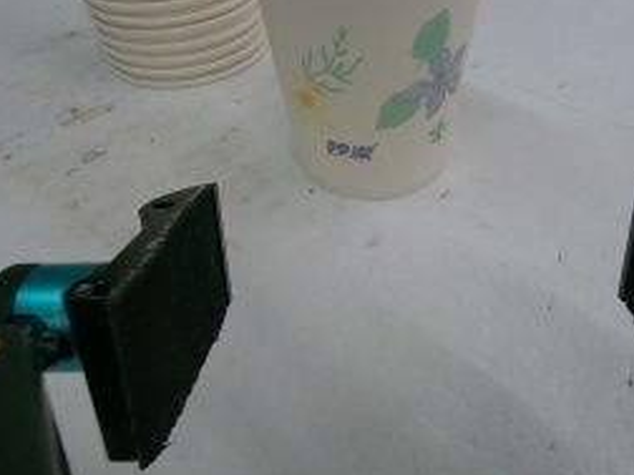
As the crow flies, pixel (361, 310) to the single cup located at (383, 64) is 0.065m.
As the crow flies, pixel (179, 3) to pixel (252, 86) is 0.041m.
As the crow flies, pixel (172, 255) to pixel (84, 209) is 0.113m.
As the crow flies, pixel (549, 64) to pixel (325, 348) is 0.170m.
